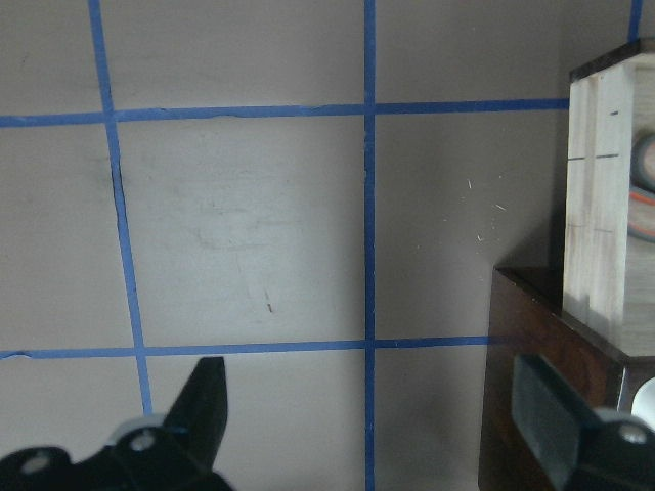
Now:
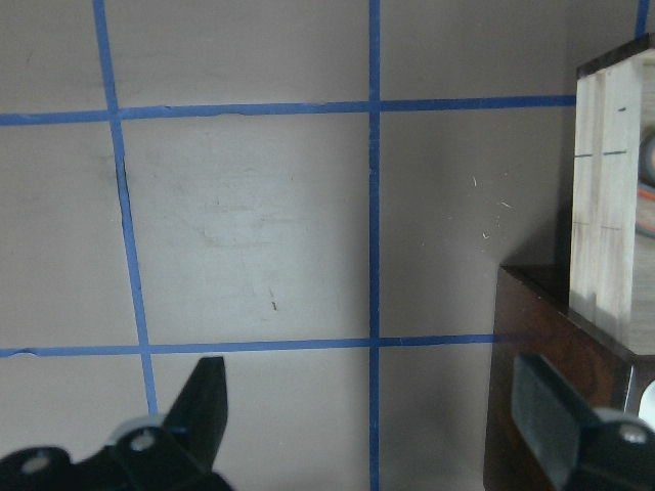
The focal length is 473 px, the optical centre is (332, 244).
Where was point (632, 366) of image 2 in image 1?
[625, 368]
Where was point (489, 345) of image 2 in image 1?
[484, 347]
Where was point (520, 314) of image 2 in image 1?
[514, 316]
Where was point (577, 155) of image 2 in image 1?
[570, 159]
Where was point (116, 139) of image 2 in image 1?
[111, 141]
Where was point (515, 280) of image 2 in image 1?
[509, 282]
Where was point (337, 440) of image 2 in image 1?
[332, 442]
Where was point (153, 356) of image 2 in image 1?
[147, 358]
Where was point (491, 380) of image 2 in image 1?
[486, 381]
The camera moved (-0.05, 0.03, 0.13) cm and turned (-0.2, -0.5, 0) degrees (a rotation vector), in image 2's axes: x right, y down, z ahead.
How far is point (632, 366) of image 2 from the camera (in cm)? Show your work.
Match in image 1: (625, 368)
Lens distortion: small
With the camera's turn undone = (625, 368) rotated by (0.2, 0.5, 0) degrees = (630, 367)
Parallax in x = 630 - 632 = -2 px, too small to triangulate
Depth ≈ 25.2 cm
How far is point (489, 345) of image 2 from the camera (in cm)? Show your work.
Match in image 1: (484, 347)
Lens distortion: small
With the camera's turn undone = (484, 347) rotated by (0.2, 0.5, 0) degrees = (488, 346)
Parallax in x = 488 - 489 = -1 px, too small to triangulate
Depth ≈ 45.7 cm
